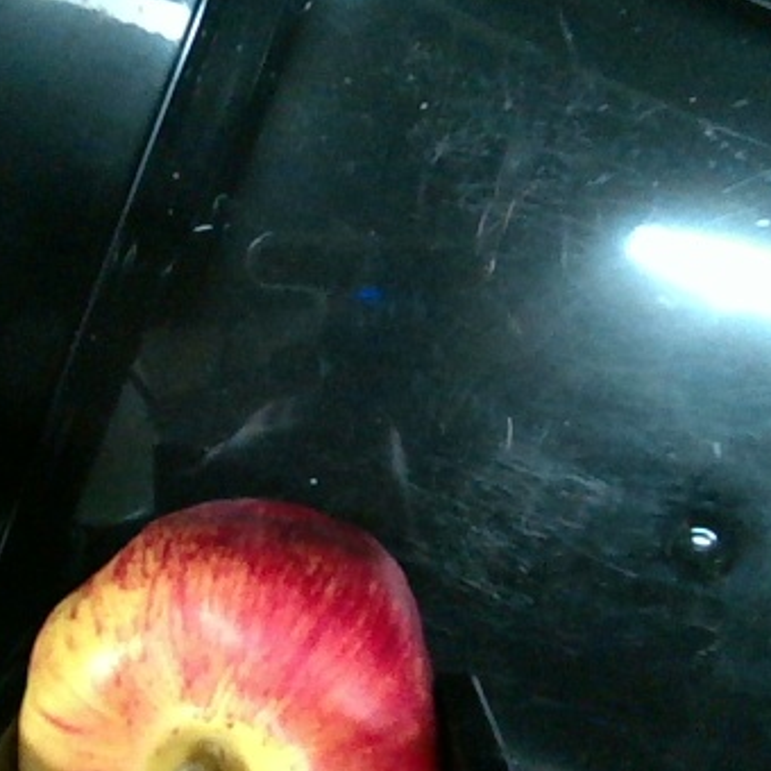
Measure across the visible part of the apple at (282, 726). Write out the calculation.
Real span ≈ 6.1 cm
Endpoints: (19, 726), (436, 726)
Apparent span = 436 − 19 = 417 px
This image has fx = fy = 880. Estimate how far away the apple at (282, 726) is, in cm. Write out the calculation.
Depth = focal length × real span ÷ apparent span = 880 × 6.1 ÷ 417 = 12.9 cm
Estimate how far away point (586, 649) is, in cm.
20.2
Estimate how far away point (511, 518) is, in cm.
19.9
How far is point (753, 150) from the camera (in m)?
0.182
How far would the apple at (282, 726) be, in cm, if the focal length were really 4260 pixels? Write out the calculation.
Depth = focal length × real span ÷ apparent span = 4260 × 6.1 ÷ 417 = 62.3 cm
